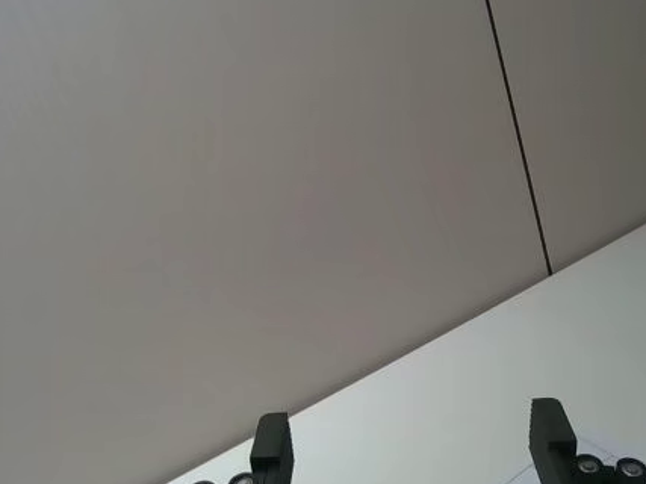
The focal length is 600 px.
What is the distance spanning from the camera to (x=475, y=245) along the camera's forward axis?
1.843ft

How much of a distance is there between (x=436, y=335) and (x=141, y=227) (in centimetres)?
28.1

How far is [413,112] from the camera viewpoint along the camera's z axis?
515 millimetres

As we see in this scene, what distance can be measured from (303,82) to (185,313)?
201mm

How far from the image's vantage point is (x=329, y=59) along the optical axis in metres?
0.478

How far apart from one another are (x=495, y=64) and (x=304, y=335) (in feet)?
0.992

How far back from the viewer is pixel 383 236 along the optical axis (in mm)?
522

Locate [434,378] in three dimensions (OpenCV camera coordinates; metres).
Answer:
(0.093, 0.113, 0.489)

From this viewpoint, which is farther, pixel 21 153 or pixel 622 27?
pixel 622 27

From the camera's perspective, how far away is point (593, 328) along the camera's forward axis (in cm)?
48.4

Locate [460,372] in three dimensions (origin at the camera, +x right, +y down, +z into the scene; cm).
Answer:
(11.3, 10.8, 48.5)

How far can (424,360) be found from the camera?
1.696 feet

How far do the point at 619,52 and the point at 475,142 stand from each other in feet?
0.678

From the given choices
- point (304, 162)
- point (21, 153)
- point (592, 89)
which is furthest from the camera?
point (592, 89)

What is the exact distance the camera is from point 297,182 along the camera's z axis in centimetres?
48.4

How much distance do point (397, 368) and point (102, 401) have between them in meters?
0.235

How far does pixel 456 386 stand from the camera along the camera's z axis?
47.2 centimetres

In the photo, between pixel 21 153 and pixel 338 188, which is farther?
pixel 338 188

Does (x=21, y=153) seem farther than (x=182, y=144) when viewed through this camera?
No

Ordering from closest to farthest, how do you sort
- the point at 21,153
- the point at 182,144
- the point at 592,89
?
the point at 21,153, the point at 182,144, the point at 592,89

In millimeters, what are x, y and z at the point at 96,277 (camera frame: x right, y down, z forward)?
(-159, 25, 436)

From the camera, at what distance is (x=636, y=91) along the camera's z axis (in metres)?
0.612

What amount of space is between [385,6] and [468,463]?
14.18 inches
